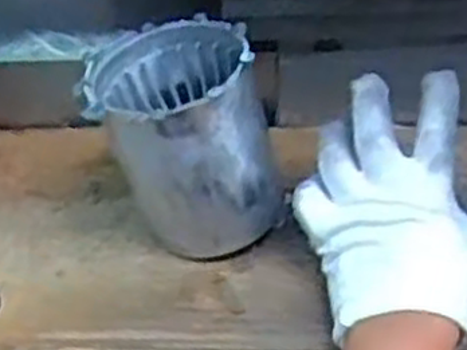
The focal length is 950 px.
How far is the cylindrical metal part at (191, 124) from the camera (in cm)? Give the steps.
Endpoints: (154, 26), (205, 258)
Actual size ≈ 14.3 cm
Apparent size = √((205 - 154)² + (258 - 26)²) = 238 px
Distance from the camera = focal length × actual size / apparent size = 950 × 14.3 / 238 = 57.1 cm
